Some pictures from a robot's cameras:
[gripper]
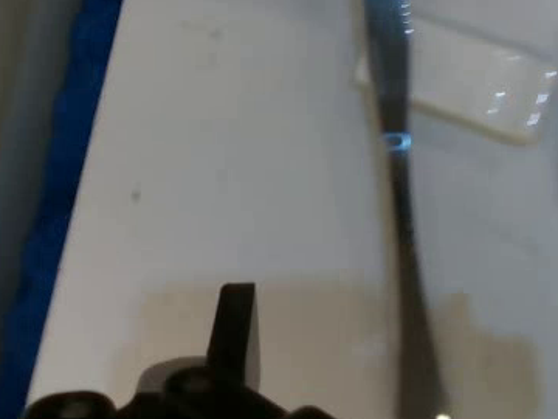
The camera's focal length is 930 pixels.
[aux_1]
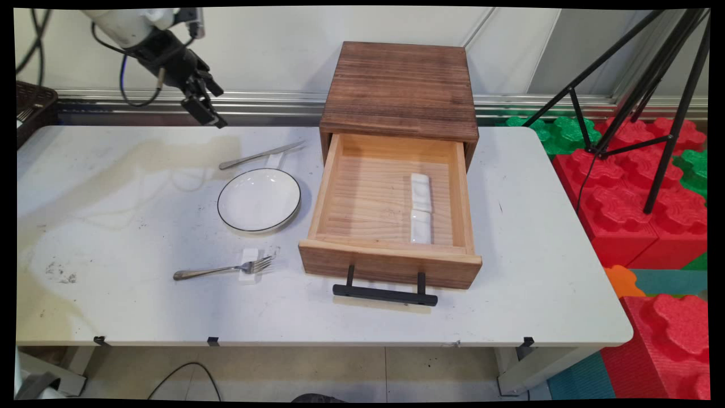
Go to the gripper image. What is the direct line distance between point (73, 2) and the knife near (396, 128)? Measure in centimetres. The distance is about 38.0 centimetres.
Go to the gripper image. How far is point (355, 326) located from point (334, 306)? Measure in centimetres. Just about 1.2 centimetres.
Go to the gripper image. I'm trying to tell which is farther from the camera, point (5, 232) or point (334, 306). I'd go with point (5, 232).
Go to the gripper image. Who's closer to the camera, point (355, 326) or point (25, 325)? I'd say point (355, 326).
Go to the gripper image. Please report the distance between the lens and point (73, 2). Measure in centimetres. Estimated at 66.9 centimetres.
